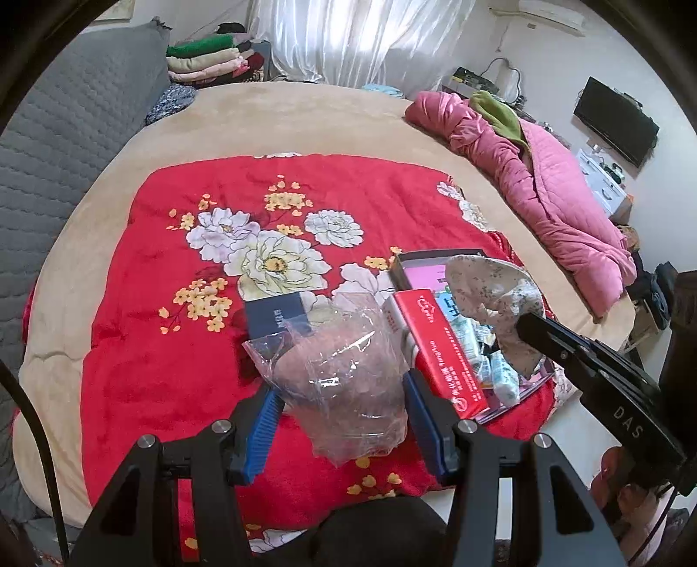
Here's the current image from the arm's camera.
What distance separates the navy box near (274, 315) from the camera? 12.1 inches
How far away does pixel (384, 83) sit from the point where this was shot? 82.9 inches
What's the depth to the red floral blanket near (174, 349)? 12.0 inches
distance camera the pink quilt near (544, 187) 27.2 inches
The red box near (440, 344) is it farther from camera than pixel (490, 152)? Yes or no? no
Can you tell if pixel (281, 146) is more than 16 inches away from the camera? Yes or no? yes
